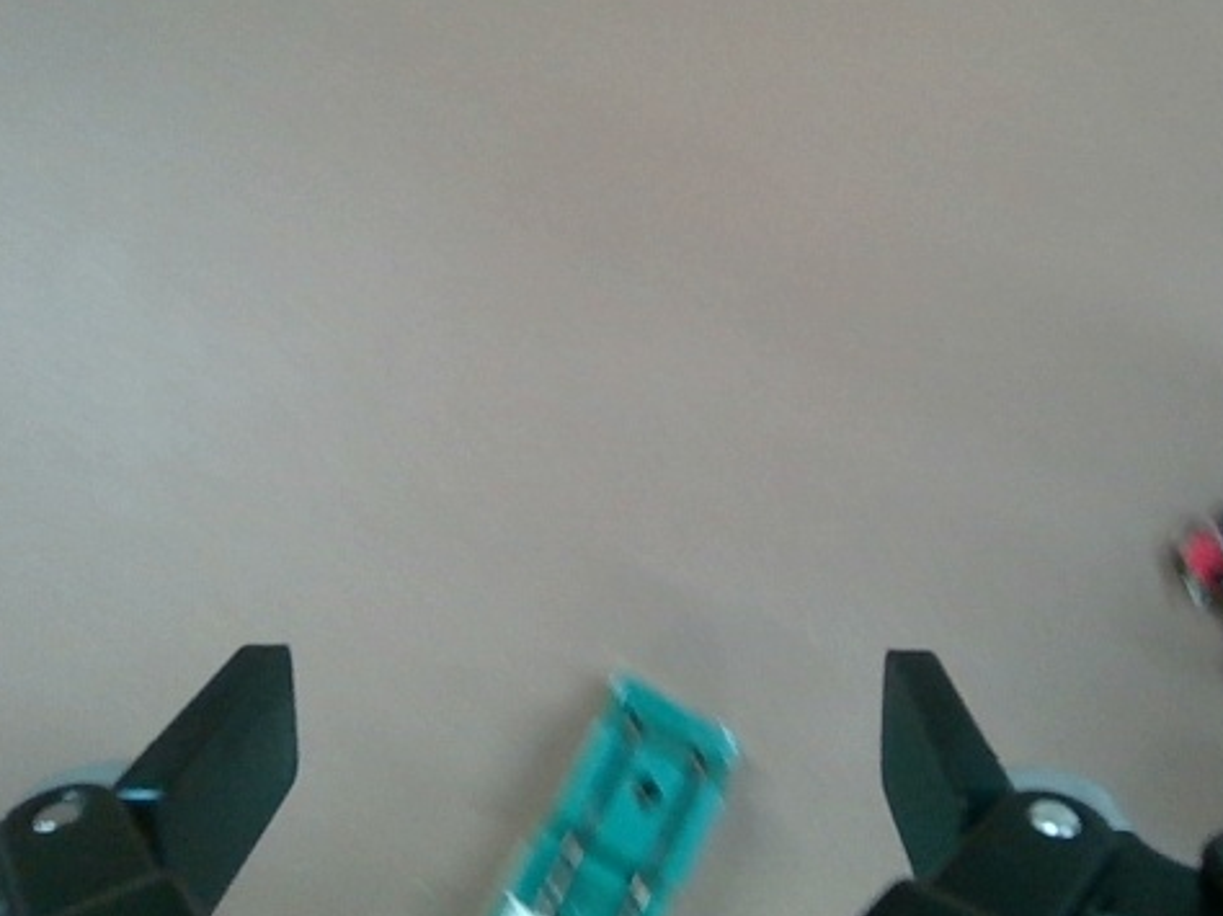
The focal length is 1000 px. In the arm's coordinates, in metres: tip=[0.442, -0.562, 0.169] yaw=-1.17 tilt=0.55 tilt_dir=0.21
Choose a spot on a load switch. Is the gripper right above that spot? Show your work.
Load switch: pixel (630, 821)
Where the gripper would land: (559, 759)
Gap right in the image ≈ 0.019 m
Gap up in the image ≈ -0.019 m
Image right, in the arm's axes = (cos(yaw), sin(yaw)) = (cos(-1.17), sin(-1.17)) = (0.390, -0.921)
Image up, in the arm's axes = (-sin(yaw), cos(yaw)) = (0.921, 0.390)
Move = gap right × image right + gap up × image up = 0.019 × (0.390, -0.921) + (-0.019) × (0.921, 0.390) = (-0.010, -0.025) m
New position = tip + move = (0.442, -0.562) + (-0.010, -0.025) = (0.432, -0.587) m
Length of the move = √((-0.010)² + (-0.025)²) = 0.027 m
Lined up (within 0.02 m)? 0.027 ≥ 0.02, so no
